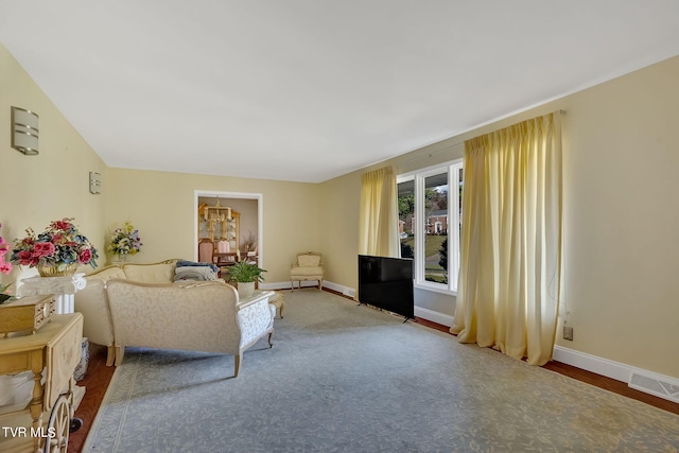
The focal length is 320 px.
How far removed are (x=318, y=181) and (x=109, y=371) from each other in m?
5.80

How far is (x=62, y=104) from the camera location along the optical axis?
3146 mm

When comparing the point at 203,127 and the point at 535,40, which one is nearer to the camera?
the point at 535,40

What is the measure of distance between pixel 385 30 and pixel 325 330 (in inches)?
140

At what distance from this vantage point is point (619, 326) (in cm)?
277

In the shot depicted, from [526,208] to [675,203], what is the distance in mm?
1104

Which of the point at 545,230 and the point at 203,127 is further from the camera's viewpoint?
the point at 203,127

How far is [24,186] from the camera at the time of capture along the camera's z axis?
96.7 inches

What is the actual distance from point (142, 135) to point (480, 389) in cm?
480

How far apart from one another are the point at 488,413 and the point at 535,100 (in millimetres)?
2863

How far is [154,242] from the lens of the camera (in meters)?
6.51

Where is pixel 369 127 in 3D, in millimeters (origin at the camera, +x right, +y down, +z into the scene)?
(370, -1207, 3914)

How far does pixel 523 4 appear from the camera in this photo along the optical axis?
1812mm

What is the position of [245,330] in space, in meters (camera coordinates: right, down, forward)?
(-0.91, 1.01, 3.10)

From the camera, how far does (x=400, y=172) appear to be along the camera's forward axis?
5.39m

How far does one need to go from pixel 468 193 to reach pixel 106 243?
20.7 ft

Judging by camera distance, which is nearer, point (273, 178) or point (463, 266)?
point (463, 266)

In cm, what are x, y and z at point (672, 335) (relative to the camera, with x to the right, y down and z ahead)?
(256, 84, 246)

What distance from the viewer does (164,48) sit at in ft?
7.19

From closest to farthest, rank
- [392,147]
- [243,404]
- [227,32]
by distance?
[227,32] < [243,404] < [392,147]

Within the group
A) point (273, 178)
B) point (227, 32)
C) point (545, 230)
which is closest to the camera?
point (227, 32)

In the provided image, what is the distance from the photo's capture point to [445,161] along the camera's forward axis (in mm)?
4531

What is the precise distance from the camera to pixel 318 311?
212 inches
